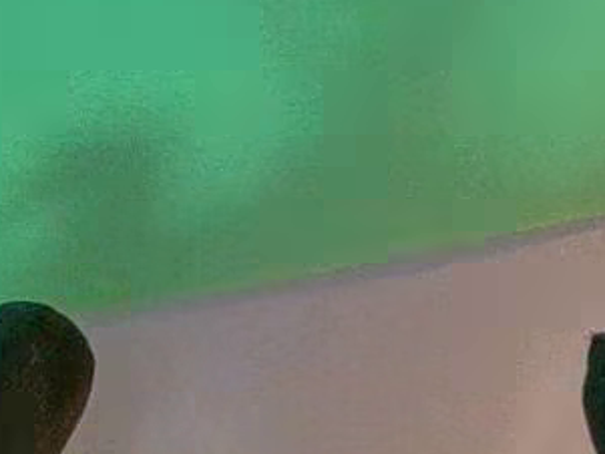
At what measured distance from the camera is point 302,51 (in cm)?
38.0

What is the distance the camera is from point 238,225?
0.421 m

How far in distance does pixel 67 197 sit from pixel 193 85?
3.20 inches

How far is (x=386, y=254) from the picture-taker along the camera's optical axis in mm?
456

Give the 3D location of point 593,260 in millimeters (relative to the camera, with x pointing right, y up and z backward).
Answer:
(175, -21, -500)

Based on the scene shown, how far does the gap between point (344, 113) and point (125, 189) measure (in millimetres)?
112

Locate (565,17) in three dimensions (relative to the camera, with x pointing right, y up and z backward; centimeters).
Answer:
(12.5, 9.9, -40.3)

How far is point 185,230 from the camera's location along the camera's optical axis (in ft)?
1.361

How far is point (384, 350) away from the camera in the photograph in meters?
0.500

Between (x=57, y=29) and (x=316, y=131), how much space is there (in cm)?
12.9

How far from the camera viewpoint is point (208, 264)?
428 mm

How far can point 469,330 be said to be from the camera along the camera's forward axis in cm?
50.8

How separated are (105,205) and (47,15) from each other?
0.094 metres

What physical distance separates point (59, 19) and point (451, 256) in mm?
247

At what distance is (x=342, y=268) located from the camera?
17.83 inches

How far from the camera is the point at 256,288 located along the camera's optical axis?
0.449 meters

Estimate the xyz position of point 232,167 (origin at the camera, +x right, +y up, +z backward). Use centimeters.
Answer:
(-3.4, 2.8, -40.3)

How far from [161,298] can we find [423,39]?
18.5 centimetres
